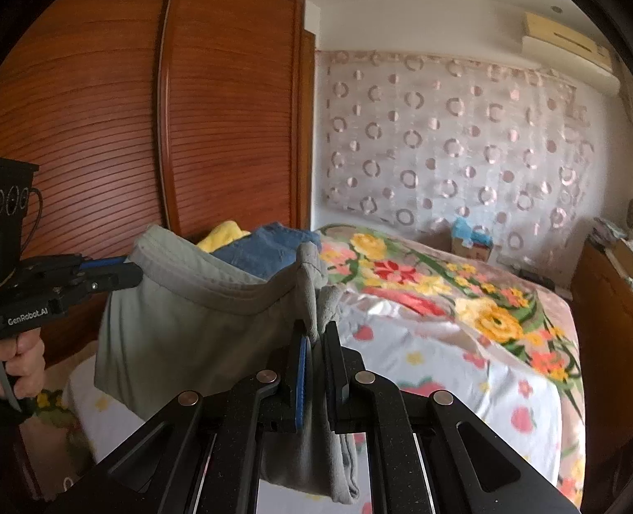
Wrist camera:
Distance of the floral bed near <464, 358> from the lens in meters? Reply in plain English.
From the lens, the floral bed near <464, 358> is about 0.33 m away.
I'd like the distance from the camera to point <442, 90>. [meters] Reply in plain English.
The depth of point <442, 90> is 1.38 m.
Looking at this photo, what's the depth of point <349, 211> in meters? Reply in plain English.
Looking through the camera, point <349, 211> is about 2.22 m away.
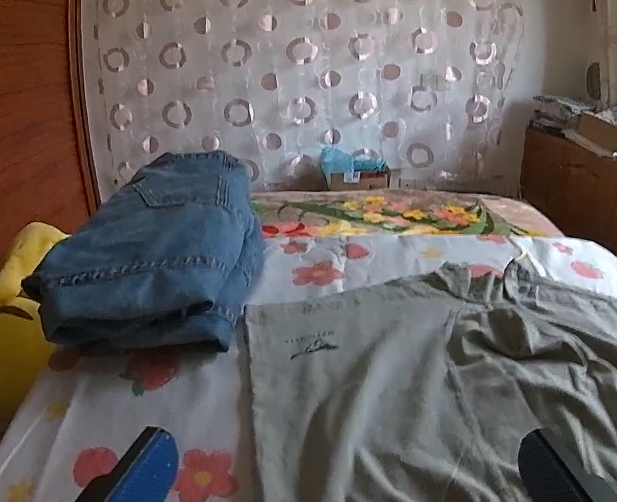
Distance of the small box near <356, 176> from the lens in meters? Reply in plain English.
From the lens, the small box near <356, 176> is about 1.99 m away.
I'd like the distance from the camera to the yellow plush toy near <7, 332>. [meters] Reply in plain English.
The depth of the yellow plush toy near <7, 332> is 0.46 m.
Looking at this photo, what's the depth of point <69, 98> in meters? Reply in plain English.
Looking through the camera, point <69, 98> is about 1.01 m away.
